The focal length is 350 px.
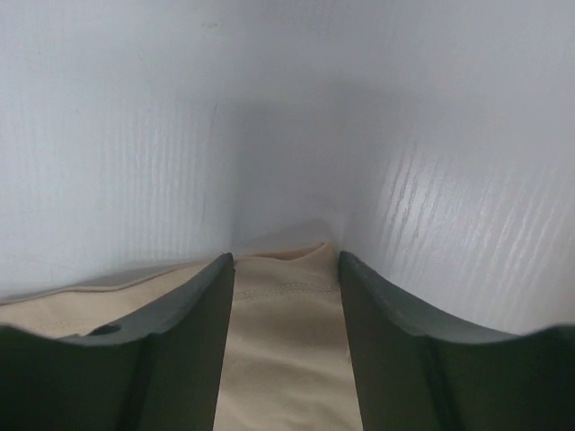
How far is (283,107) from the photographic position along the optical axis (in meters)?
0.14

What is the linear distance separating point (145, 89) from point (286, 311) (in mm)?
112

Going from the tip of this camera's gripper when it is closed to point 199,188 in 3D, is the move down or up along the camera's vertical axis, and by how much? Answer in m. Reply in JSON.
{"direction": "up", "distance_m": 0.032}

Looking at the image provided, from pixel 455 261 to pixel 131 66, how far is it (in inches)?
6.43

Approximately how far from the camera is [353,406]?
0.16 m

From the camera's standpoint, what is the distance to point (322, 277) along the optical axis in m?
0.15

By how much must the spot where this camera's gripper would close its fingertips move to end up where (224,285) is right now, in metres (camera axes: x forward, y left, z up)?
(-0.026, 0.020, -0.005)

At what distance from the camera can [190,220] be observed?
0.16 m

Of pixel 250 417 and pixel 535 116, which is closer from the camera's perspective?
pixel 535 116

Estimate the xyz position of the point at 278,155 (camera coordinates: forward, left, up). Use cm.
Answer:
(14.8, 0.3, 2.7)

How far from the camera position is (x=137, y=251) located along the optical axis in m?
0.17

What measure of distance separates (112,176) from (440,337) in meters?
0.15

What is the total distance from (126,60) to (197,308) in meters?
0.11

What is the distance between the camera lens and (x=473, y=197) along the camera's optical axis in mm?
149

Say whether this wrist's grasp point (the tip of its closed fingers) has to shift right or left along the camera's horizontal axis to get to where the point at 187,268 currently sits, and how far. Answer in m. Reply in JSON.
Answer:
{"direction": "left", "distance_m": 0.043}

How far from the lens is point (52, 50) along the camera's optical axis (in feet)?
0.48

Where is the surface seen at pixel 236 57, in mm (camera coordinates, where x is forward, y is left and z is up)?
(139, 19, 65)

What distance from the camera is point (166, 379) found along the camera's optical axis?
0.07 metres

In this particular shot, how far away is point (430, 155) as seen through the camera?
14.4 centimetres

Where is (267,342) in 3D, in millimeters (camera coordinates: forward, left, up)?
(157, 8, -55)

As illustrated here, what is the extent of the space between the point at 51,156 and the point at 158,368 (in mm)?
137

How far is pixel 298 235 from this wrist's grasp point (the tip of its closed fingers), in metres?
0.01

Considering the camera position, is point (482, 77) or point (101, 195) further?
point (101, 195)

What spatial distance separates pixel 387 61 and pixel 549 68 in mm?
62
